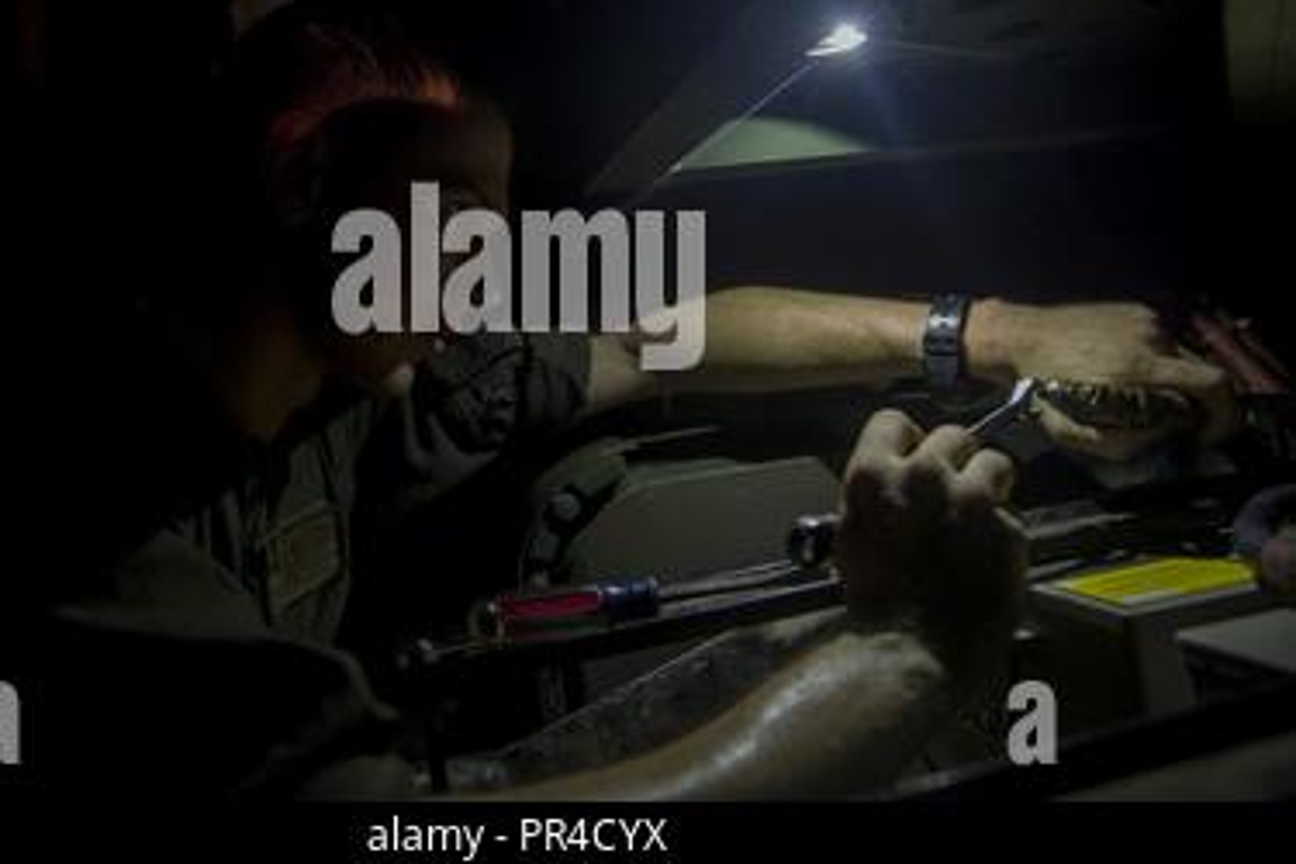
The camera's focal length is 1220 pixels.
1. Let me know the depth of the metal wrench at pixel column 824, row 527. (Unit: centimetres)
approx. 63.5 cm
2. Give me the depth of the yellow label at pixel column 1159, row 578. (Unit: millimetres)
approx. 663 mm
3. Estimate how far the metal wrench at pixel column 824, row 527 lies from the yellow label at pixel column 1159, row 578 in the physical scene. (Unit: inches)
approx. 7.6 in
